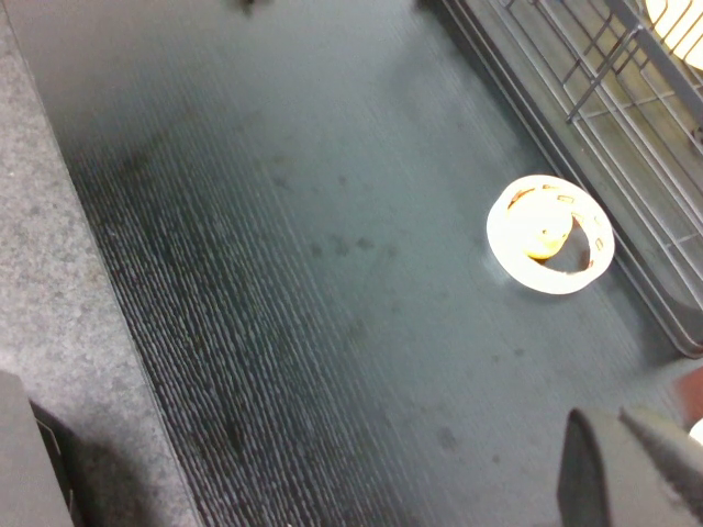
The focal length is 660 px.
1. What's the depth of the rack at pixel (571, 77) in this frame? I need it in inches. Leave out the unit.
23
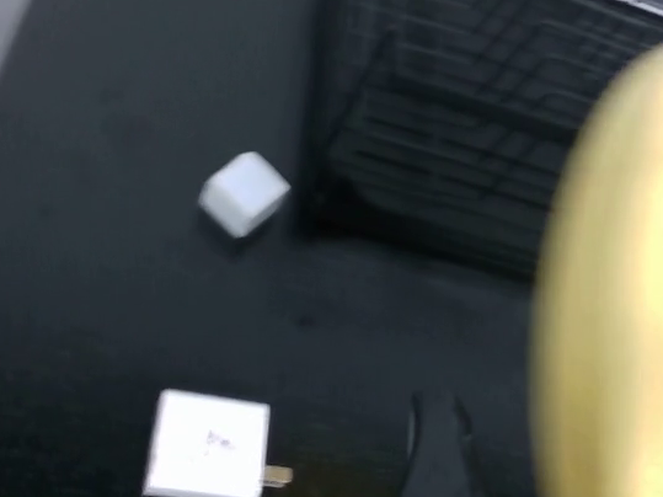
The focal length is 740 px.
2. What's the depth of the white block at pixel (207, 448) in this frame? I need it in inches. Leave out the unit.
14
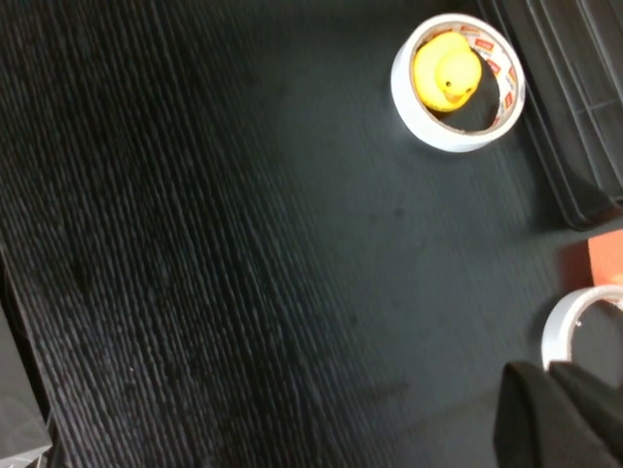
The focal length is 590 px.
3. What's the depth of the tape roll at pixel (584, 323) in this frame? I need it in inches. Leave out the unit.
16
